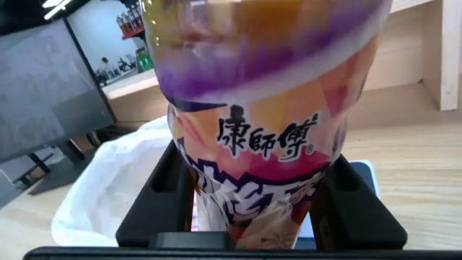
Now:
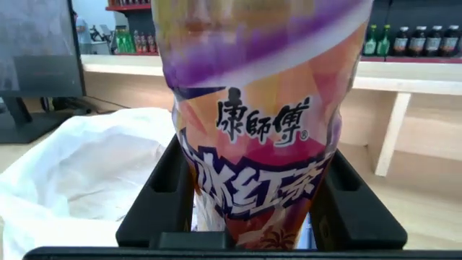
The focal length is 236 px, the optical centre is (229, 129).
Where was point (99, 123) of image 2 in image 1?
[127, 143]
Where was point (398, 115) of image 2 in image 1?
[451, 27]
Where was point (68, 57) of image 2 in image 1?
[91, 92]
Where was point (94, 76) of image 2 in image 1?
[118, 101]
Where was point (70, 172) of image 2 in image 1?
[117, 195]
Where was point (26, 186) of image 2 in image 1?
[79, 218]
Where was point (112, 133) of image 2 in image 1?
[143, 149]
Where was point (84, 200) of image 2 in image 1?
hidden
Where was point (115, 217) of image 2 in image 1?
hidden
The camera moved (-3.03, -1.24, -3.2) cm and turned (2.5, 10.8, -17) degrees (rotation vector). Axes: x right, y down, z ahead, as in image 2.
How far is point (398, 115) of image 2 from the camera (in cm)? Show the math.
Same point in image 1: (451, 27)
Lens distortion: small
Without the rotation = (451, 27) rotated by (-2.5, -10.8, 17) degrees = (392, 105)
Shift in y = 105 - 115 = -10 px
Pixels from centre = 105 - 129 = -24 px
Depth = (focal length · move down - pixels from centre · move ahead) / shift = (236 · (-1.24) - (-24) · (-3.2)) / (-10) = (-292.64 - 76.8) / (-10) = -369.44 / (-10) = 36.9 cm
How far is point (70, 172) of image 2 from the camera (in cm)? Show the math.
Same point in image 1: (117, 195)
Lens distortion: small
Without the rotation = (117, 195) rotated by (-2.5, -10.8, 17) degrees = (36, 167)
Shift in x = 36 - 70 = -34 px
Pixels from centre = 36 - 229 = -193 px
Depth = (focal length · move right - pixels from centre · move ahead) / shift = (236 · (-3.03) - (-193) · (-3.2)) / (-34) = (-715.08 - 617.6) / (-34) = -1332.68 / (-34) = 39.2 cm
